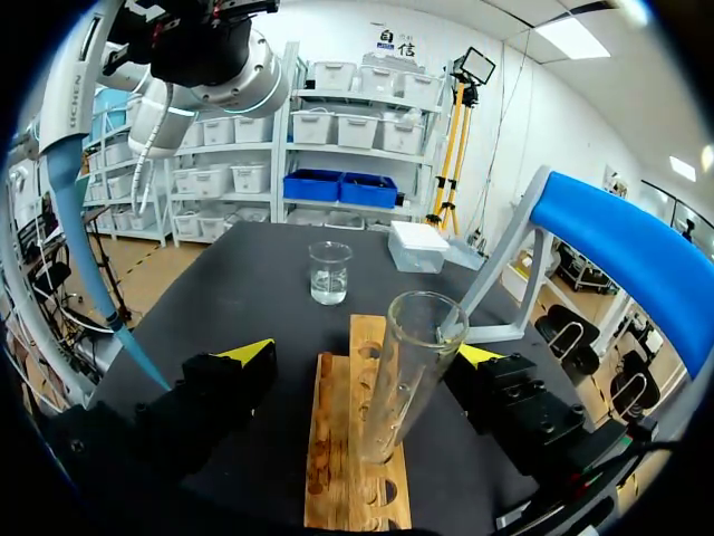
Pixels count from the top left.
What's the extra depth of the surface at (440, 140) beyond the surface at (290, 370)? Answer in centimetres. Return JSON.
=> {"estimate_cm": 123.4}
If I drew a straight line from the white box at (421, 246) to the surface at (513, 260), how long would it be? Answer in centimetres. Return JSON.
=> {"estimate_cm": 198.2}
What's the depth to the white box at (421, 246)? Answer in centimetres. Return JSON.
=> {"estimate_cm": 45.8}
Please determine whether the surface at (208, 203) is closer to the camera than the surface at (360, 401). Return JSON.
=> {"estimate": false}
When you look at this picture and think about how far things are from the camera, which would you say is nearer, the surface at (408, 189) or the surface at (405, 269)? Return JSON.
=> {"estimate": "surface at (405, 269)"}
What distance is there between the surface at (408, 189) and the surface at (405, 269)? Answer in centimetres. Return JSON.
=> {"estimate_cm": 190.3}
From the camera, how far is the surface at (513, 260)? Answer in centimetres. Return JSON.
=> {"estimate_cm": 192.0}
